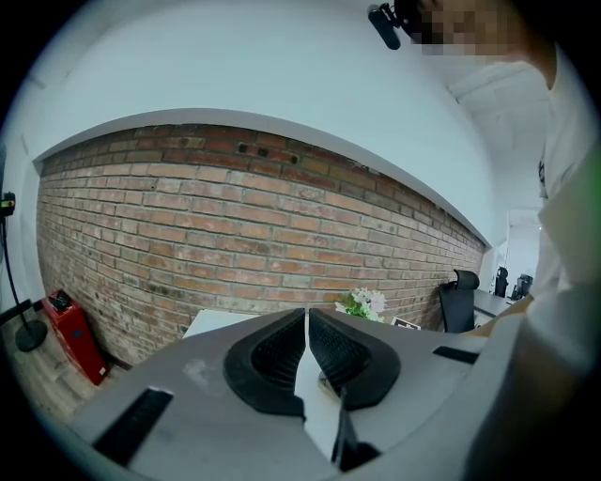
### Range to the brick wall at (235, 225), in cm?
46.5 centimeters

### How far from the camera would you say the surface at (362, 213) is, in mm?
583 millimeters

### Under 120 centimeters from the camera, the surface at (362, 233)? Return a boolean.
true

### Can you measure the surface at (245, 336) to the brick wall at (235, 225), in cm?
45.9 centimeters

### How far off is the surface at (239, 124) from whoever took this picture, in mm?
365 millimeters

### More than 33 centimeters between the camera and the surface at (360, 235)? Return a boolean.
true

